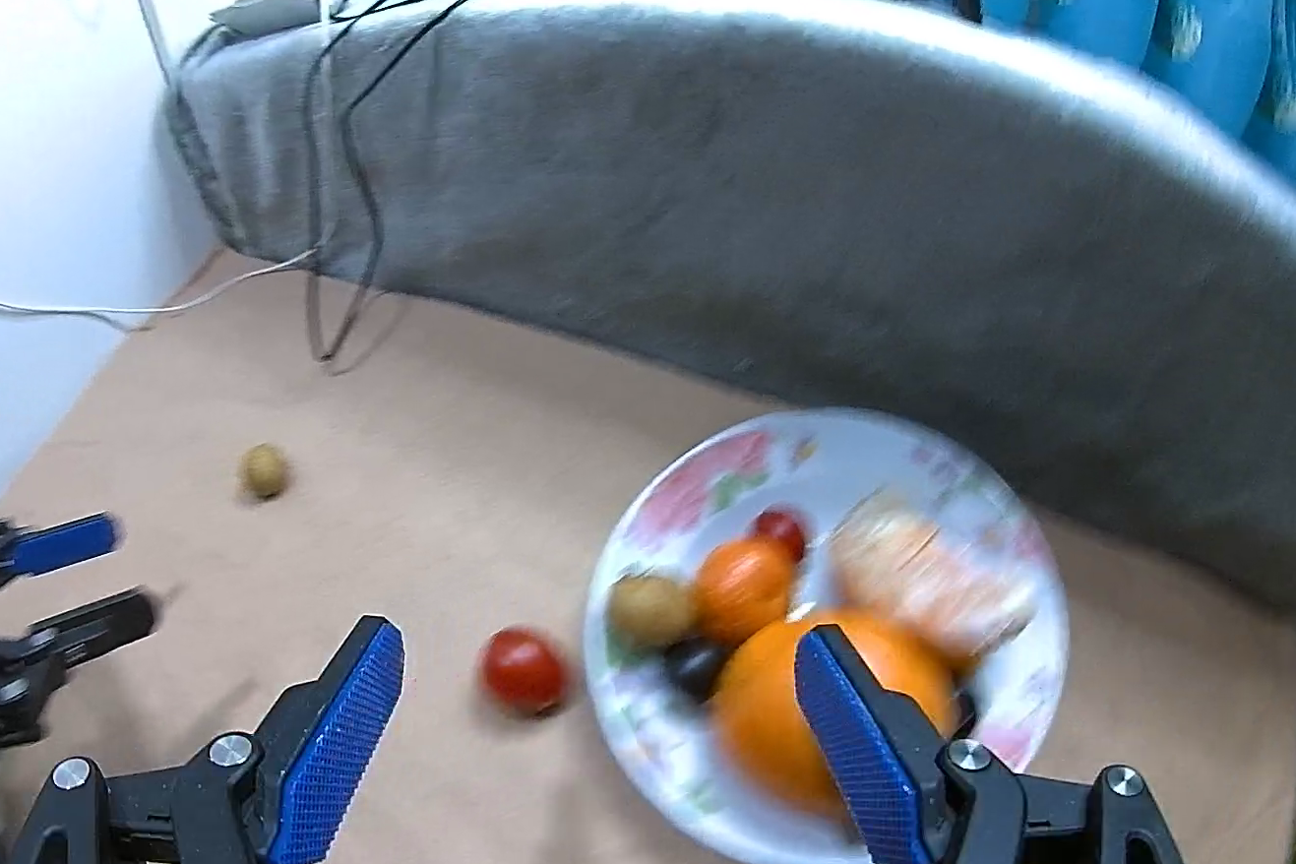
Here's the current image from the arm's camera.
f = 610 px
Input: Left or right: which way does the flowered plate @ <689, 478> travel to reach the peeled mandarin in this shot?
Output: right
Input: Considering the location of the small orange fruit @ <743, 582>, what displacement along the camera's left/right, up/down and forward/back would the flowered plate @ <689, 478> need to reach it? In cm, please.
Output: right 1.3 cm, down 3.4 cm and back 4.1 cm
Input: Considering only the image's vertical axis, to reach the flowered plate @ <689, 478>, which way does the dark grape need to move?
Output: up
